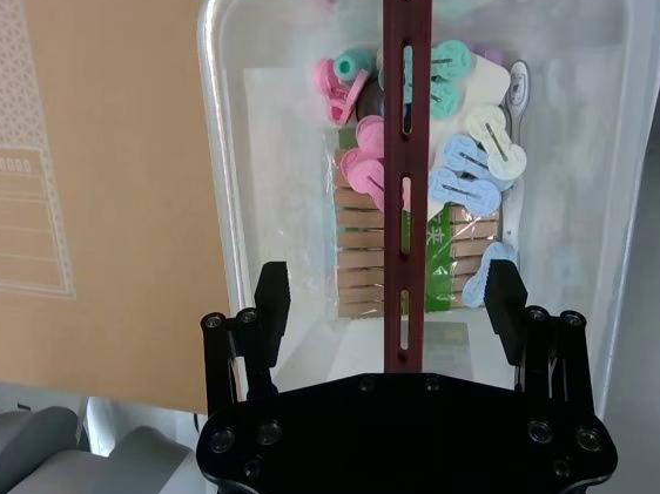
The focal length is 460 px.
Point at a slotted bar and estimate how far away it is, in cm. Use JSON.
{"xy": [406, 13], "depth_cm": 16.2}
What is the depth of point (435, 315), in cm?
36.7
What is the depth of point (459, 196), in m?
0.314
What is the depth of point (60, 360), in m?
0.548
